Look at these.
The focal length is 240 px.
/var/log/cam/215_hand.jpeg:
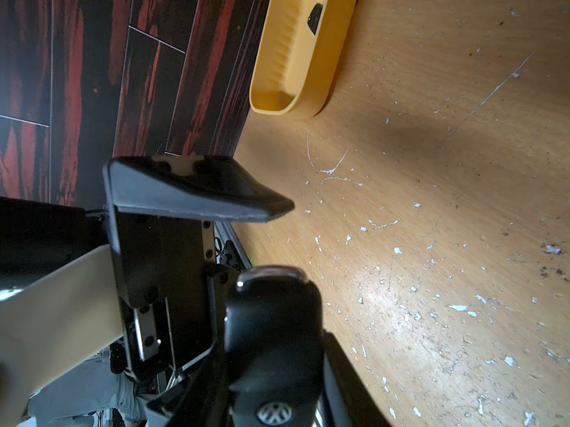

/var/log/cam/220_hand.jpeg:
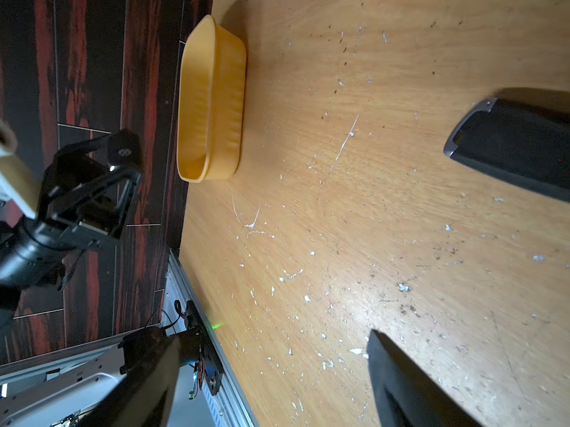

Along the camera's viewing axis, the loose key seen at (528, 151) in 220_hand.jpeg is 142 millimeters out.
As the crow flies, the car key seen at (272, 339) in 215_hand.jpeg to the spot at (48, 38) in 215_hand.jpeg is 624 millimeters.
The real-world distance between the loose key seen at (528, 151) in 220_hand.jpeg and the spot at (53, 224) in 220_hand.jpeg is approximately 365 millimeters.
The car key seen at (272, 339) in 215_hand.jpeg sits 74 millimeters from the camera.
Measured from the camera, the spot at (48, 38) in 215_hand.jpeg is 395 millimeters away.
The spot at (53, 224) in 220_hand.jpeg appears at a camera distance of 213 millimeters.
